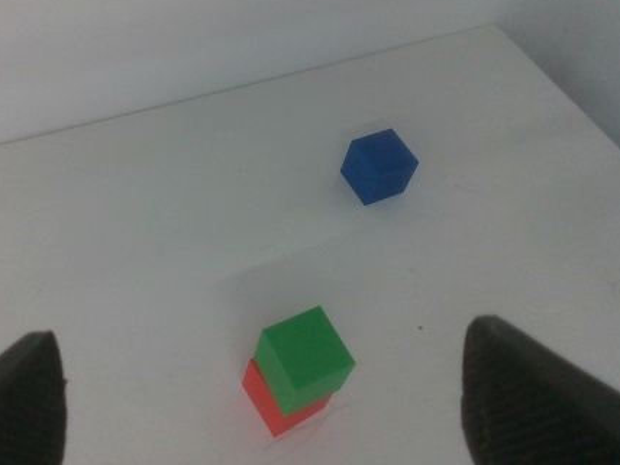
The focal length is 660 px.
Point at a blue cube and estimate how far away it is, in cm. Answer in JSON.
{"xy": [378, 167], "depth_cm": 64.1}
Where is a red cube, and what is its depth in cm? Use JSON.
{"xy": [270, 400], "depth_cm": 50.4}
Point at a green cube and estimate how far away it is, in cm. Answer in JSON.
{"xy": [304, 349], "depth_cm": 46.2}
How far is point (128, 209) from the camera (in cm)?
67.3
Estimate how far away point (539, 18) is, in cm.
92.5
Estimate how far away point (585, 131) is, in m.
0.80
